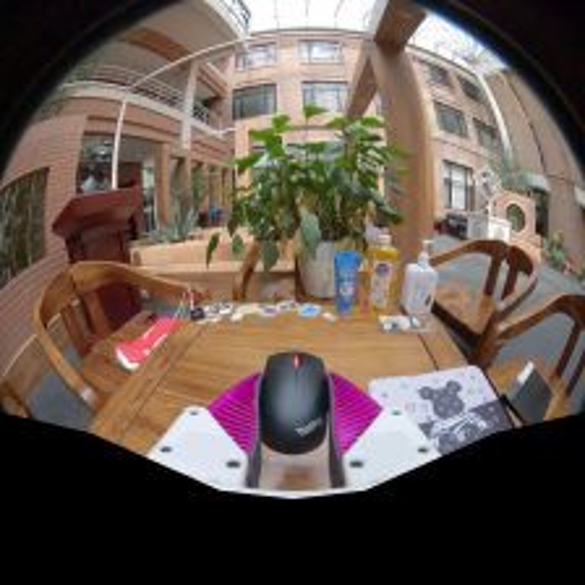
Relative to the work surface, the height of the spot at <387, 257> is 0.16 m.
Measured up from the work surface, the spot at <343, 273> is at 0.11 m.
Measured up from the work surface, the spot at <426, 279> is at 0.10 m.
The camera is 0.29 m above the work surface.
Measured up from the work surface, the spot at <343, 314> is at 0.00 m.
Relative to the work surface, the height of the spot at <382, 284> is 0.09 m.
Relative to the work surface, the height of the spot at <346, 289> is 0.07 m.
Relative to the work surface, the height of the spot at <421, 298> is 0.05 m.
